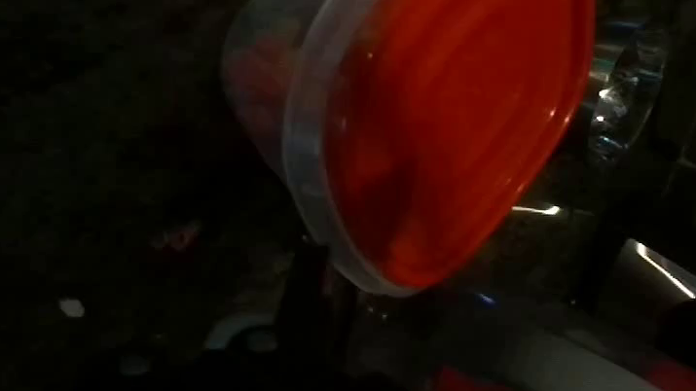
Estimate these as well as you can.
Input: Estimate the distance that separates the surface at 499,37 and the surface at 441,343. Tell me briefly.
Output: 19.4 centimetres or so.
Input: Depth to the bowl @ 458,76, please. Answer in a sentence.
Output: That's 27.0 centimetres.
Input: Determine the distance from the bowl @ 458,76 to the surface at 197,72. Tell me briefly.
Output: About 10.7 centimetres.
